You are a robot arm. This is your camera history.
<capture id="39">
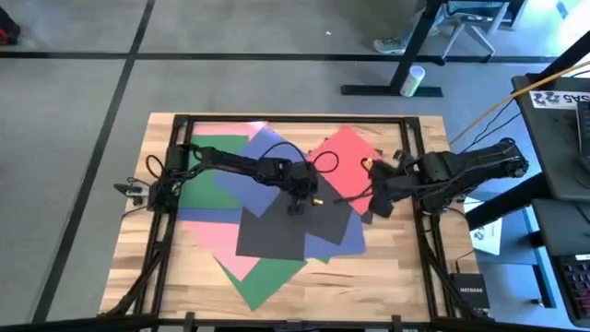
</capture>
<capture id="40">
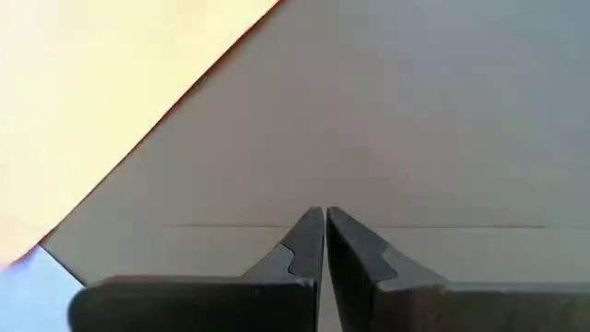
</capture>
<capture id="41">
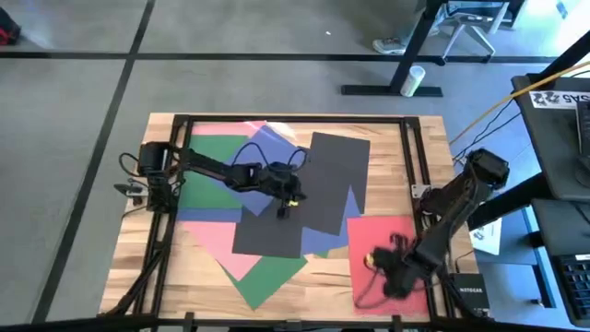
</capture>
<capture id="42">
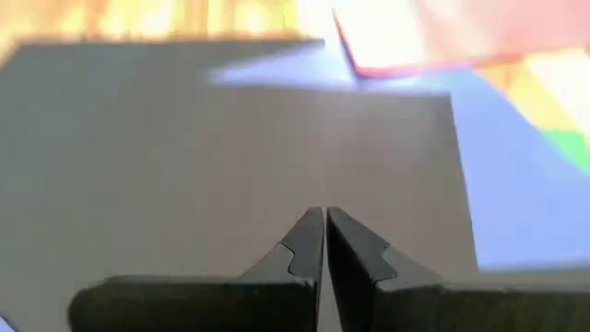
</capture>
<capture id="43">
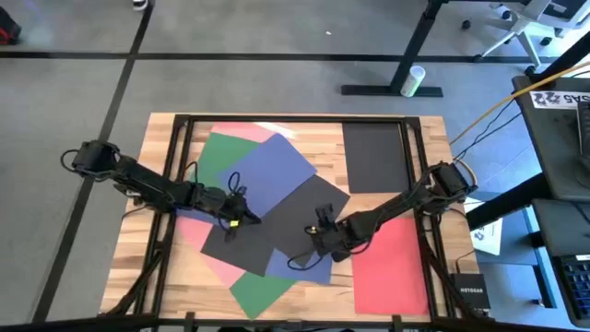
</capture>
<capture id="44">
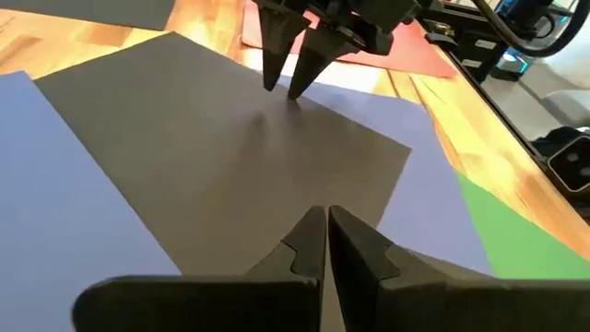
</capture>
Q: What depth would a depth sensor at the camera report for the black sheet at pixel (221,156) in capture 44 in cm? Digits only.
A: 24.7
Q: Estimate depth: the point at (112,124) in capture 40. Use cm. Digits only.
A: 15.4
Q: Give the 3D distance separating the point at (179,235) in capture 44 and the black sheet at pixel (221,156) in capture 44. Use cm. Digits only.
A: 7.7
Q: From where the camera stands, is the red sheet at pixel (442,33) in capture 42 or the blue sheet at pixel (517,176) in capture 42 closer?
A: blue sheet
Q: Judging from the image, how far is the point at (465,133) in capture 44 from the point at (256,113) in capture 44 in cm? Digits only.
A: 23.6
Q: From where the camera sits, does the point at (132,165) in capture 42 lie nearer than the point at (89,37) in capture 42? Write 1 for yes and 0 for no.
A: 1
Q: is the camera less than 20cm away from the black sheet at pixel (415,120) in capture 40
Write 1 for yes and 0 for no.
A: 1
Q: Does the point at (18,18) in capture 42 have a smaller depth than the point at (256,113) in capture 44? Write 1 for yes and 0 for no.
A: 0
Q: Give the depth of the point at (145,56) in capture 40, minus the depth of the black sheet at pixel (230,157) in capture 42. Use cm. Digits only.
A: -5.8
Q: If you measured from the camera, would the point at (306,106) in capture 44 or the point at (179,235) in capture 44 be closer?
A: point at (179,235) in capture 44
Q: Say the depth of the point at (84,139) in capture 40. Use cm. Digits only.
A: 15.5
